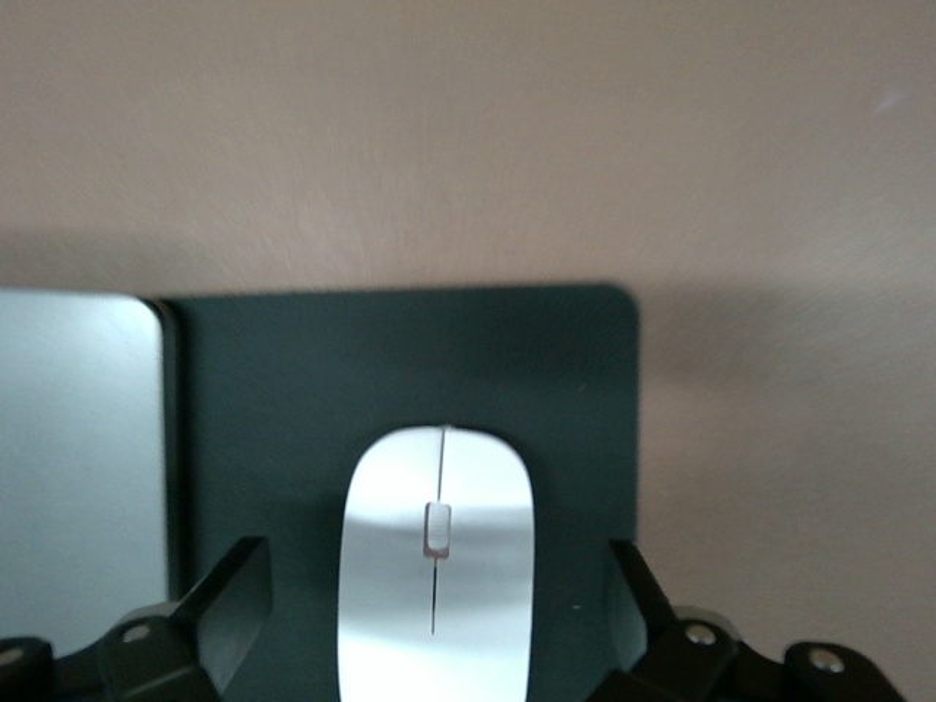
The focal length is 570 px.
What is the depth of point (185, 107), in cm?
17.7
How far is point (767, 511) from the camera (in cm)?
18.7
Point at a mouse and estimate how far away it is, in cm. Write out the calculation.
Location: (436, 533)
Edges: (340, 563), (533, 563)
Apparent size = 533 - 340 = 193 px
True size ≈ 6.1 cm
Depth = focal length * true size / apparent size = 570 * 6.1 / 193 = 18.0 cm
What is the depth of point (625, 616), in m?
0.129
